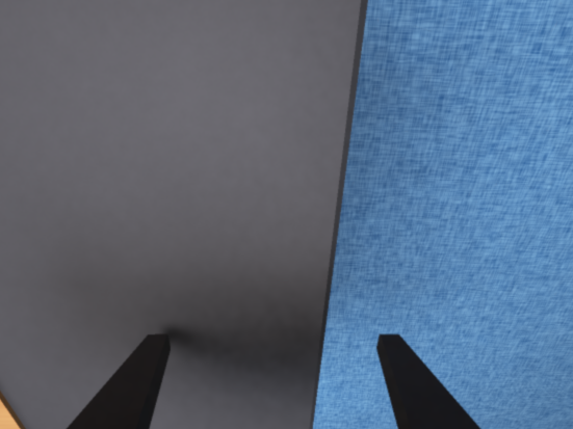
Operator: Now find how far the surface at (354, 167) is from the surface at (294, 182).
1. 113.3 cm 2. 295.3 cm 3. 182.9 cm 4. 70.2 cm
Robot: 4
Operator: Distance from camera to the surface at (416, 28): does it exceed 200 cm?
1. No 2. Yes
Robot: 1
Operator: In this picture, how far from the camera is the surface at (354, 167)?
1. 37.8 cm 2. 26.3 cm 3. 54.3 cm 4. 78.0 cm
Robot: 4
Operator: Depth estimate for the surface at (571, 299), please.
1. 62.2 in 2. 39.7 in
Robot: 2
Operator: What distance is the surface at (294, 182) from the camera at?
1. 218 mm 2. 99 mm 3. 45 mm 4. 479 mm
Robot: 2
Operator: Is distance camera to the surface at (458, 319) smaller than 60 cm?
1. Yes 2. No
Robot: 2
